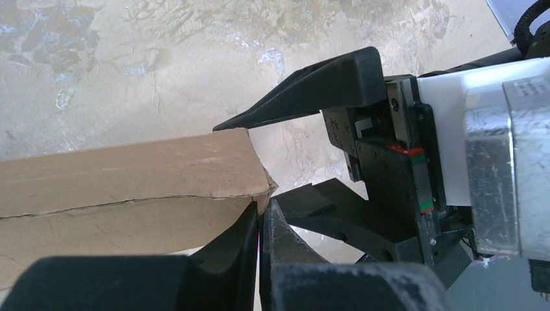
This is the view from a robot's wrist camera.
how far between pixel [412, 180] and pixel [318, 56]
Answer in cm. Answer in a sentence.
It's about 28.3 centimeters.

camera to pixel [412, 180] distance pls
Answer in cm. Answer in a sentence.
The depth is 12.1 centimeters.

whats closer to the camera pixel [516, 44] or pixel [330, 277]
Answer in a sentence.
Pixel [330, 277] is the nearer one.

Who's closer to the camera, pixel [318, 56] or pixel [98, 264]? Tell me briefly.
Pixel [98, 264], by the look of it.

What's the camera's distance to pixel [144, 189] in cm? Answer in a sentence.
Its depth is about 12.5 centimeters.

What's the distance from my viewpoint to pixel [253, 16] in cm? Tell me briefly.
About 34.6 centimeters from the camera.

